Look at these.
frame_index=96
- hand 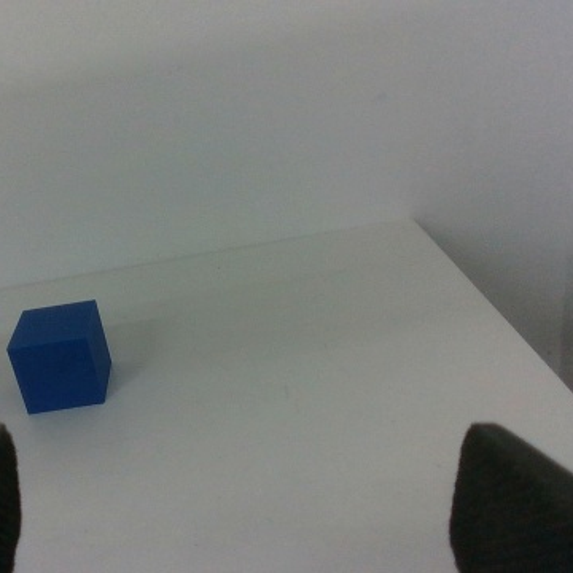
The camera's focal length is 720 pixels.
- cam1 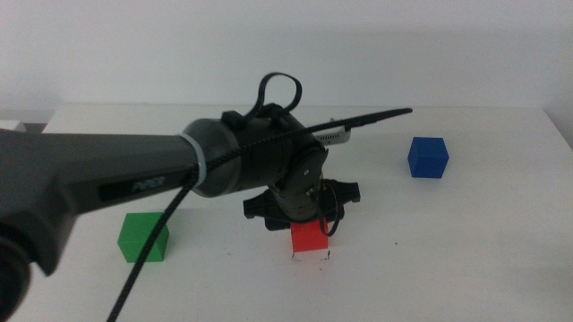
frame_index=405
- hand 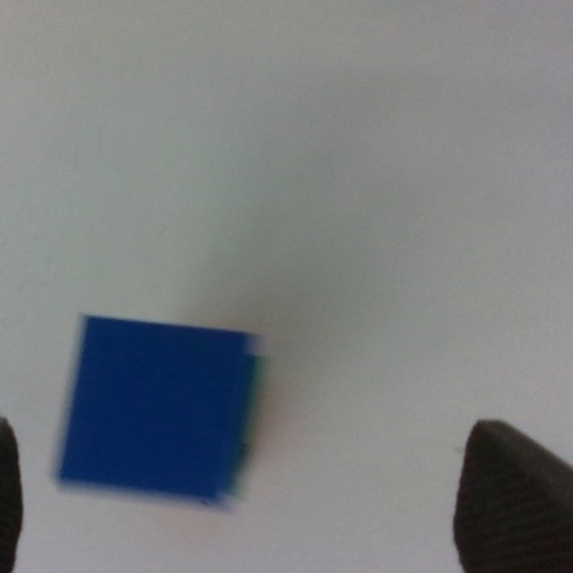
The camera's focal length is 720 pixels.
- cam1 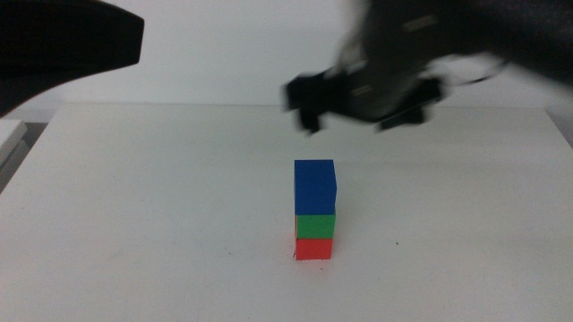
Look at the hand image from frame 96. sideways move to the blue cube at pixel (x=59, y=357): Left 93 millimeters
